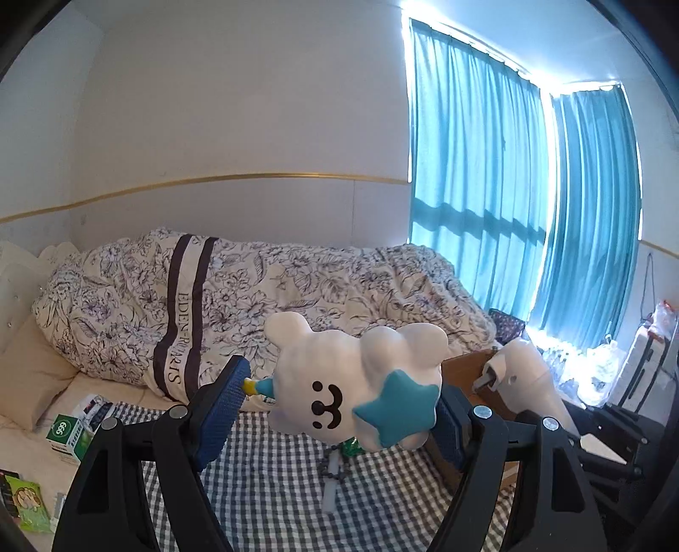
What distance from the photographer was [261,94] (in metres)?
1.019

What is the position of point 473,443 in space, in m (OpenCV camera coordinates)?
(0.044, 0.046, 0.061)

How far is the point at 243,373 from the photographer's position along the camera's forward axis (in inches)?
4.26

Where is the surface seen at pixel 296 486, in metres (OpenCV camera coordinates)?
(-0.060, 0.354, 0.379)

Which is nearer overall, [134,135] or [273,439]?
[273,439]

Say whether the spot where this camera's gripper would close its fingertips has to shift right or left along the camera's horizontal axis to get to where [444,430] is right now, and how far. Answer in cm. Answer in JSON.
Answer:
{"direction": "right", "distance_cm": 3.9}

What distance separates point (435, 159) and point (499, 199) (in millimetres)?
616

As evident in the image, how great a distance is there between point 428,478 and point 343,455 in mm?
176

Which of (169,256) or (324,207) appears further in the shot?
(324,207)

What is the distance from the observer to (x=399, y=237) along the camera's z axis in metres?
1.405

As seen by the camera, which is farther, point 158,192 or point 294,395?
point 158,192

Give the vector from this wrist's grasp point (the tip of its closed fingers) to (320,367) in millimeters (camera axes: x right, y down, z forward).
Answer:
(-3, -11, -51)

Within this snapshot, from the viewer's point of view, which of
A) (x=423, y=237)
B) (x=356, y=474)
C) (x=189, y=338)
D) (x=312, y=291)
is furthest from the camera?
(x=423, y=237)

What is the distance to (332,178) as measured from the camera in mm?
1232

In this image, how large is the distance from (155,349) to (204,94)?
1.252 m

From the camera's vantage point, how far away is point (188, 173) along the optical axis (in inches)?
42.58

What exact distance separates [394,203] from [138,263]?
1.240 meters

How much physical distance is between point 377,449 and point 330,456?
0.456 m

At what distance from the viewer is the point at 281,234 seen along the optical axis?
127.0 centimetres

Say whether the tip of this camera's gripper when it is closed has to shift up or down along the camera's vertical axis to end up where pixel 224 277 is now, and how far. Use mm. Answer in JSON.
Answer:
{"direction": "up", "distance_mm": 82}

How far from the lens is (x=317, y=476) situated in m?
0.404

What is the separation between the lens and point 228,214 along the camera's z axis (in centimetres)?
118.1

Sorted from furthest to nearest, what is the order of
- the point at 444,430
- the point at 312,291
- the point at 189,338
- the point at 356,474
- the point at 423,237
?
the point at 423,237 → the point at 312,291 → the point at 189,338 → the point at 356,474 → the point at 444,430

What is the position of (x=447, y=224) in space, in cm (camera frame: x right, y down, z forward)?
(75.7, -43.2, 152.2)

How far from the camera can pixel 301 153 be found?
1.166 metres

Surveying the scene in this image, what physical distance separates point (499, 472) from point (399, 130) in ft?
4.998

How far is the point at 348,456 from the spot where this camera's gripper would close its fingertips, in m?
0.428
